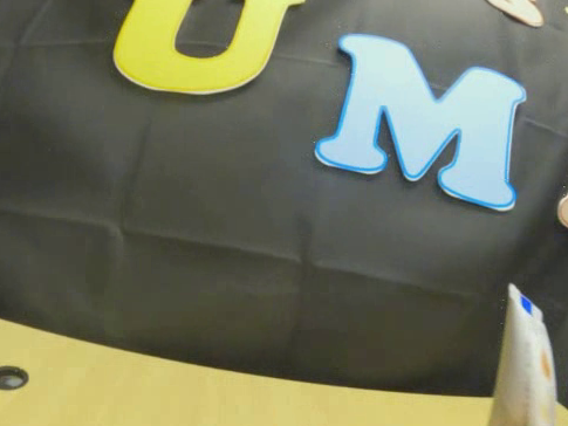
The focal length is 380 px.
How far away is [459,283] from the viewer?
0.656 metres

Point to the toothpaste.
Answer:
(521, 377)

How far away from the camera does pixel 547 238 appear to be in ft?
2.227

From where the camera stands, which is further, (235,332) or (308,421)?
(235,332)

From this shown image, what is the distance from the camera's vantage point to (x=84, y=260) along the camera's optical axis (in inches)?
22.43

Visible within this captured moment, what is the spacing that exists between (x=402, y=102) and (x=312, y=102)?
159 millimetres

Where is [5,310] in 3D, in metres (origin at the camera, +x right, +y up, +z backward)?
(-0.529, -0.178, -0.547)

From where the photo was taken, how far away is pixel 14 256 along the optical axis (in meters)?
0.550

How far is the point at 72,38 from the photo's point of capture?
1.837 feet

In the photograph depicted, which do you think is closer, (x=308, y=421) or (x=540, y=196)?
(x=308, y=421)

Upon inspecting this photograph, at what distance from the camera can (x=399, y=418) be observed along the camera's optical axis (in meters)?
0.464

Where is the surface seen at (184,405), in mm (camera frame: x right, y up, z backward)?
(-129, -277, -411)

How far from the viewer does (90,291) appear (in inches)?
22.47

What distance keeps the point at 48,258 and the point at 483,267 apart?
0.812m

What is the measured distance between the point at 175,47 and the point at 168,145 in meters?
0.212

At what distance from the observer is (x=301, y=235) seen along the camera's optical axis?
0.613m

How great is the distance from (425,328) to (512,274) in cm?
24.1
